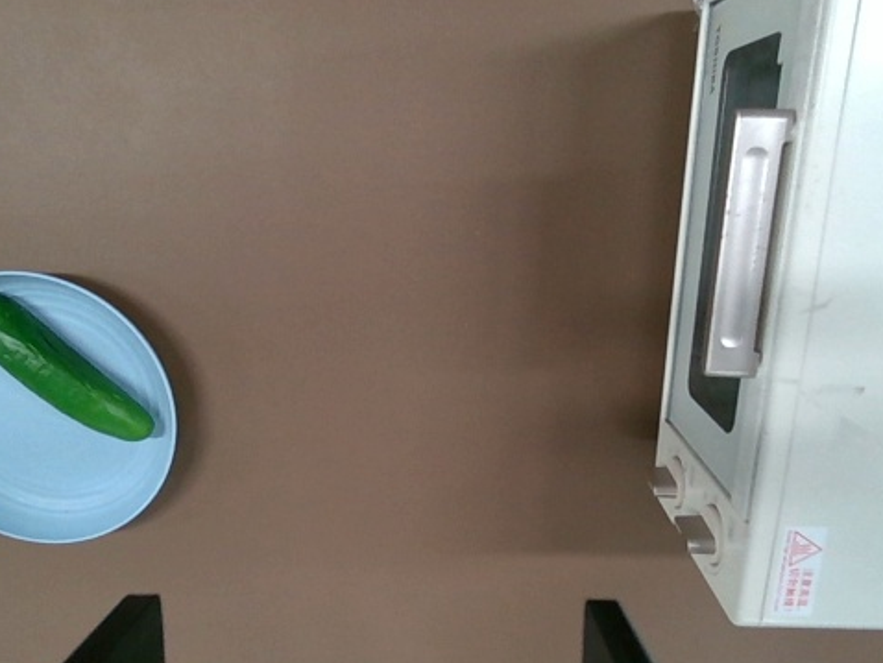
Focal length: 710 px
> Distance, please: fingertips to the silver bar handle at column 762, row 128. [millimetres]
I'd put it at 298mm.
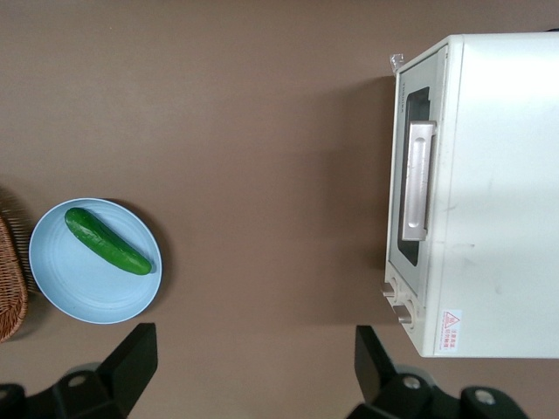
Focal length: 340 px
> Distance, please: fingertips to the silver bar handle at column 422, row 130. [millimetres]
I'd put it at 295mm.
